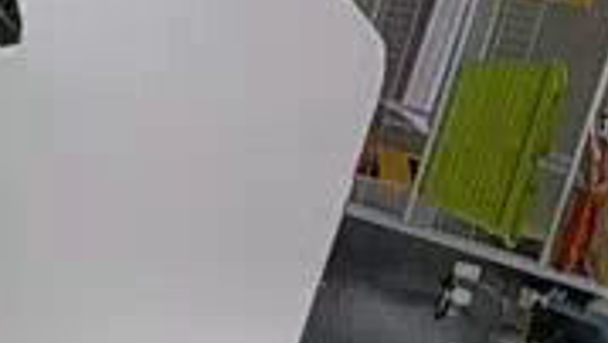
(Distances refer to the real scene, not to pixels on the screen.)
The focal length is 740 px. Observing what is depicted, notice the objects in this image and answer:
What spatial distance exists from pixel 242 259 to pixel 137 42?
17.4cm

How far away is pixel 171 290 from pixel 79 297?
7.1cm

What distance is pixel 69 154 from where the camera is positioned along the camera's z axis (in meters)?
0.27

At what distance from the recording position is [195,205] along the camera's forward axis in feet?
1.17

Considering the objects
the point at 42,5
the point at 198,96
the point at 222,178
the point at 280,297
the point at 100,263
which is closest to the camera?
the point at 42,5

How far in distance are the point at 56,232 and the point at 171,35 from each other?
0.301 feet

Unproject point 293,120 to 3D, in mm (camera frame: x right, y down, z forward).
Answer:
(-6, -29, 434)

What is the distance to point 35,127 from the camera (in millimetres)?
247

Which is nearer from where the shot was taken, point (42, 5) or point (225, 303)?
point (42, 5)

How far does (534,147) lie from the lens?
145.0cm

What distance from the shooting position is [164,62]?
0.30 meters

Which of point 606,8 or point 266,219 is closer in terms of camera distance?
point 266,219

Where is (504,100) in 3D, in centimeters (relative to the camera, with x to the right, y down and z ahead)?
(39.3, -13.8, 145.6)

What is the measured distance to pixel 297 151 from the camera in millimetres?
450

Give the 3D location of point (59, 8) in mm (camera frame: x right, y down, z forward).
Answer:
(-79, -52, 243)

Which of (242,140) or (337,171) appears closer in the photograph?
(242,140)

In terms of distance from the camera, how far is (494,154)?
4.730 feet

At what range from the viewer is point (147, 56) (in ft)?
0.96

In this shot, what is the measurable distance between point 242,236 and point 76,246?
14.1 centimetres

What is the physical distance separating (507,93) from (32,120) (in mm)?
1310

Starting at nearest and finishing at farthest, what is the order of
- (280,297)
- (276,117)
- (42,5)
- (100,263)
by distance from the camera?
(42,5)
(100,263)
(276,117)
(280,297)

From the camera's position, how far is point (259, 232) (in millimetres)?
436

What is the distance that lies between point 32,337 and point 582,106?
2.01 meters
